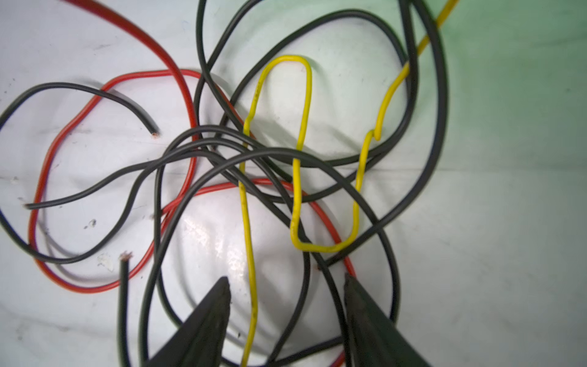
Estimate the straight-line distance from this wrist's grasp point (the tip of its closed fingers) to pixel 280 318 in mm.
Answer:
19

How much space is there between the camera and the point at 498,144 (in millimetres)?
88

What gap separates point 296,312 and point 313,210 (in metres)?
0.046

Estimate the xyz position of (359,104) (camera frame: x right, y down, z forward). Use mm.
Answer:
(35, -32, 99)

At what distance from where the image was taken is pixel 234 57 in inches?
4.44

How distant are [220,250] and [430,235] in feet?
0.336

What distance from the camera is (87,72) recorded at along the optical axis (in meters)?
0.134

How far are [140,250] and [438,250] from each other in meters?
0.157

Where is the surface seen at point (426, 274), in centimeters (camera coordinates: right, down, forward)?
(6.2, 4.1, 9.1)

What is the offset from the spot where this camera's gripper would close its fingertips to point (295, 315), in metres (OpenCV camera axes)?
(0.004, 0.012, 0.004)

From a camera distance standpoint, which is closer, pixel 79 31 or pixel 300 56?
pixel 300 56

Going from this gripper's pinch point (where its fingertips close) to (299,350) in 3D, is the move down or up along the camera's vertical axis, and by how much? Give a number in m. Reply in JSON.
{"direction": "down", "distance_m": 0.030}

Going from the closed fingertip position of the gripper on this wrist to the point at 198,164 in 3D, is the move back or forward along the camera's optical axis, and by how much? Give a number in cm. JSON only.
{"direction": "forward", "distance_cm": 2.0}

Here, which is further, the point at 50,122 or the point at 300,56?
the point at 50,122

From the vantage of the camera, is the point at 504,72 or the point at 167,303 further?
the point at 167,303

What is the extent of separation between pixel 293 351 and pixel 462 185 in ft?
0.352

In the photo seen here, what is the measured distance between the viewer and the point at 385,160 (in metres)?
0.096

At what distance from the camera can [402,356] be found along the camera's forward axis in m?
0.057

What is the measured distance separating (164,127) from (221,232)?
0.067 metres

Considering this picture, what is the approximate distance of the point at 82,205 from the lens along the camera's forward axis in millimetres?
131

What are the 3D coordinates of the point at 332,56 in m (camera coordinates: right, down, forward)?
(0.023, -0.056, 0.102)

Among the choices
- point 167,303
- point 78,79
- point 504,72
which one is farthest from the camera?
point 78,79

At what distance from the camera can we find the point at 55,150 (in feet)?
0.447

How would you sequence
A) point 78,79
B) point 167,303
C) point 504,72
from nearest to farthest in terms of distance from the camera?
point 504,72
point 167,303
point 78,79

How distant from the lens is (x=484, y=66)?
89 mm

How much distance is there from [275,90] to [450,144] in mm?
86

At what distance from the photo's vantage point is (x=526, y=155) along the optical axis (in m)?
0.085
